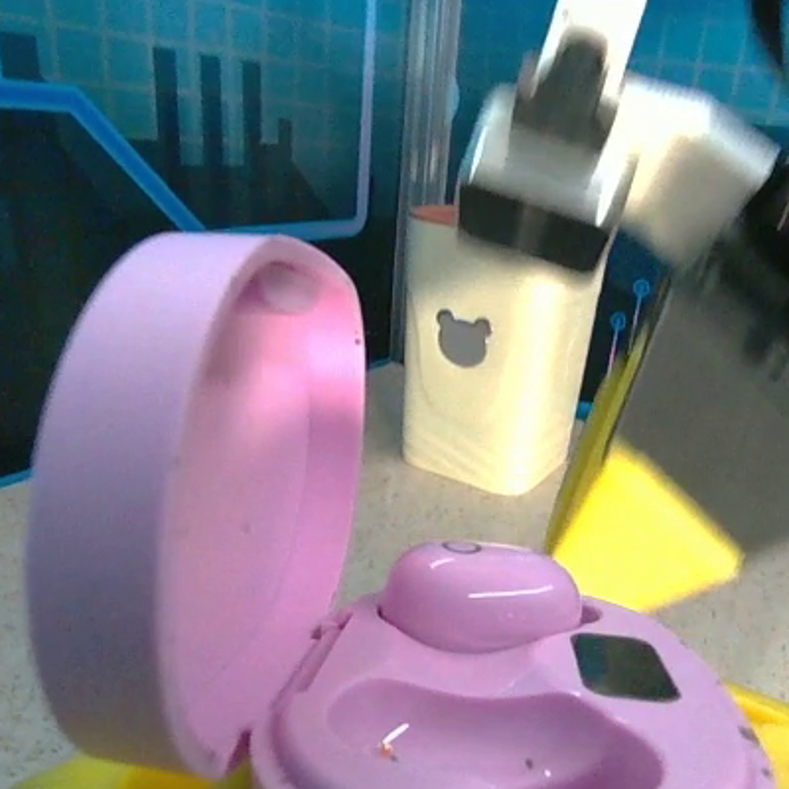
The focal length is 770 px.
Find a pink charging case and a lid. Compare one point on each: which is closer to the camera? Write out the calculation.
Pink charging case: at (484, 738), depth ≈ 6.3 cm
Lid: at (129, 492), depth ≈ 4.0 cm
Compare the depths: 4.0 < 6.3
Answer: lid
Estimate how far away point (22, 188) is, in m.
0.525
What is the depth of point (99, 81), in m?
0.549
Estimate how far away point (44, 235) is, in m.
0.547
